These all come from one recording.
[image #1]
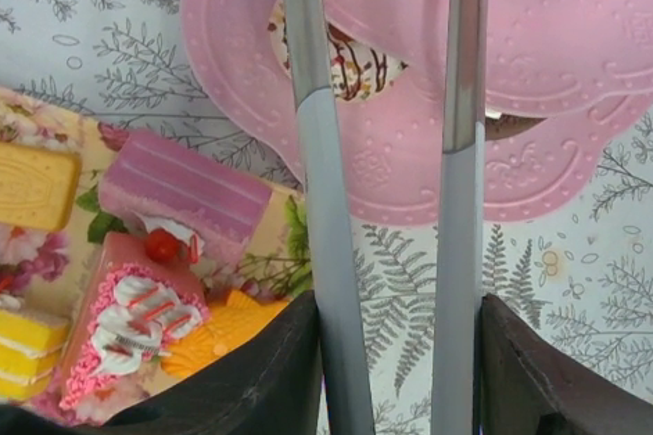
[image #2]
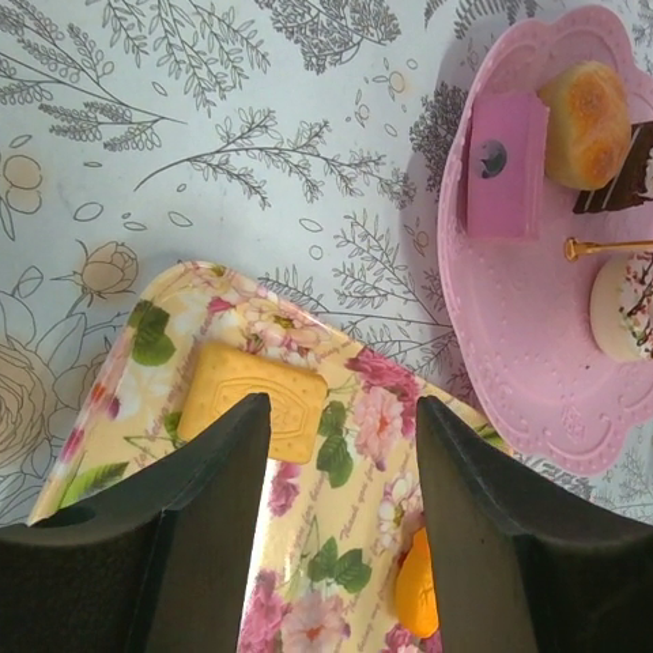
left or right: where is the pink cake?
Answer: right
